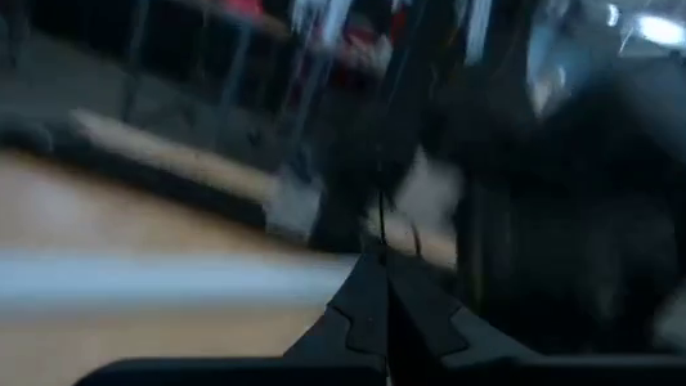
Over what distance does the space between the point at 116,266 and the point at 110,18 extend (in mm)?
4034

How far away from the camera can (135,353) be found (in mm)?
257

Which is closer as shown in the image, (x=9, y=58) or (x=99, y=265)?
(x=99, y=265)

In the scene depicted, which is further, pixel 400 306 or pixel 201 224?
pixel 201 224

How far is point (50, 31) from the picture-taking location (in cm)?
363.6

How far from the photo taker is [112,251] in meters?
0.35

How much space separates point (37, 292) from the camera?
0.877 ft

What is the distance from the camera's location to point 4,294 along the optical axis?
25.6cm

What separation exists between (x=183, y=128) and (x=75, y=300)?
10.168ft

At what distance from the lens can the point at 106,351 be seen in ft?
0.82

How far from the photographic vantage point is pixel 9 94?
8.721 ft

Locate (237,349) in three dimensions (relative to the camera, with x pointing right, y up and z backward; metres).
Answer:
(-0.074, -0.110, -0.291)

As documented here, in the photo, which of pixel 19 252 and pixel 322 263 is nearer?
pixel 19 252

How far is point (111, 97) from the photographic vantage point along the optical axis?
10.543 ft

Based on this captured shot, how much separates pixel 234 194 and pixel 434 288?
44.9 cm

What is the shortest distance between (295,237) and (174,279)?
6.75 inches

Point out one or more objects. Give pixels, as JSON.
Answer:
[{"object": "thin ziptie", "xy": [380, 210]}]

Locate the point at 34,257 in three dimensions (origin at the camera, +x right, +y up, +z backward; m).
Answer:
(-0.228, -0.048, -0.307)
